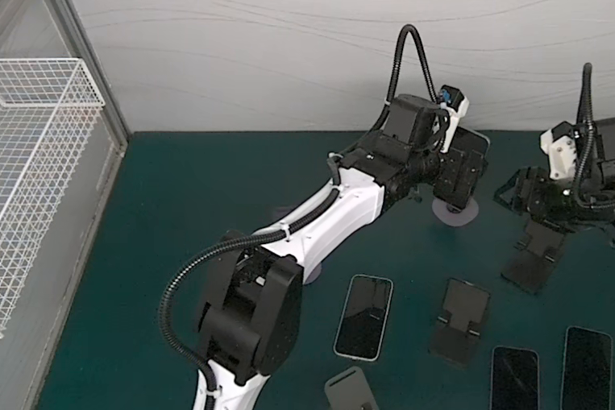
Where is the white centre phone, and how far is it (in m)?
(347, 340), 0.934 m
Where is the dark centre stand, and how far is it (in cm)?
(459, 326), 91.5 cm
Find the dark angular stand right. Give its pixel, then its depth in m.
(530, 267), 1.020 m
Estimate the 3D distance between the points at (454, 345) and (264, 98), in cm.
61.8
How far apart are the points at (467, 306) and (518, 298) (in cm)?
15.8
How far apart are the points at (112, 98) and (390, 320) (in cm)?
71.1
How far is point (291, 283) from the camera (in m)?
0.552
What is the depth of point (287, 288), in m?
0.552
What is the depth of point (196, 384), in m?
0.615
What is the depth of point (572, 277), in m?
1.025
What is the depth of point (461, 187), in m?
0.877
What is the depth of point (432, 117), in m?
0.771
